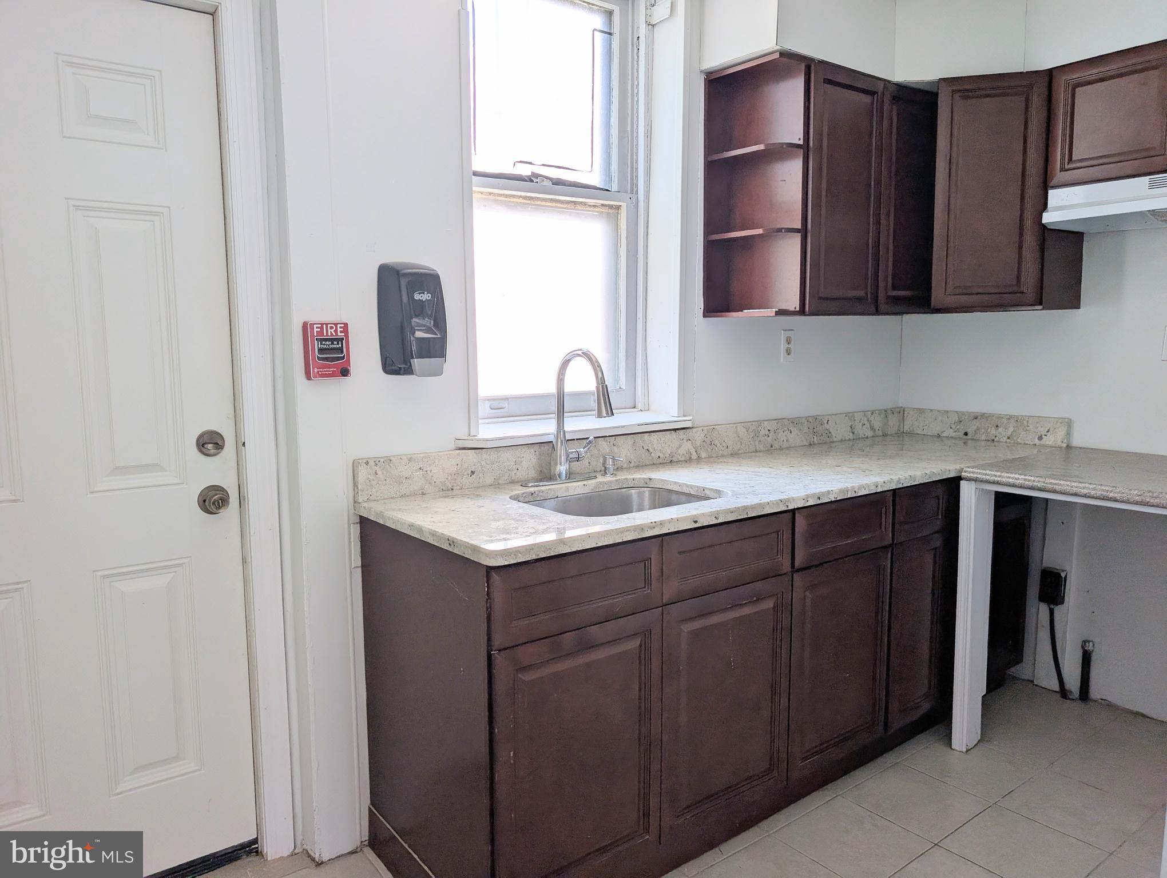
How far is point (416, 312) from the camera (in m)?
1.963
